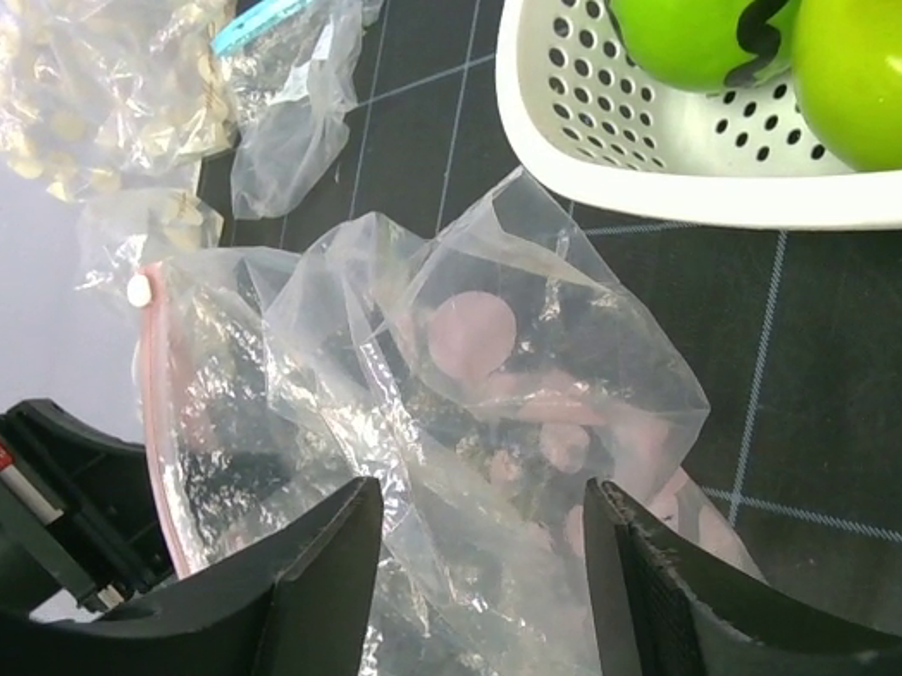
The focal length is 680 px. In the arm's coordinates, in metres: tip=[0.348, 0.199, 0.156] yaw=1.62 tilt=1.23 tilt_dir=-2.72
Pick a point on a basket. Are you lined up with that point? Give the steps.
Basket: pixel (747, 190)
Where the gripper would land if lowered vertically: (764, 516)
Gap right in the picture ≈ 0.043 m (as if seen from straight overhead; perspective puts the point's pixel left of the landing spot)
Gap up in the picture ≈ 0.077 m
Picture right, in the arm's axes = (cos(yaw), sin(yaw)) = (cos(1.62), sin(1.62)) = (-0.049, 0.999)
Picture up, in the arm's axes = (-sin(yaw), cos(yaw)) = (-0.999, -0.049)
Move = gap right · picture right + gap up · picture up = 0.043 · (-0.049, 0.999) + 0.077 · (-0.999, -0.049) = (-0.079, 0.039) m
Target = tip + move = (0.348, 0.199) + (-0.079, 0.039) = (0.269, 0.238) m
Length of the move = √((-0.079)² + 0.039²) = 0.088 m
Lined up (within 0.02 m)? 0.088 ≥ 0.02, so no
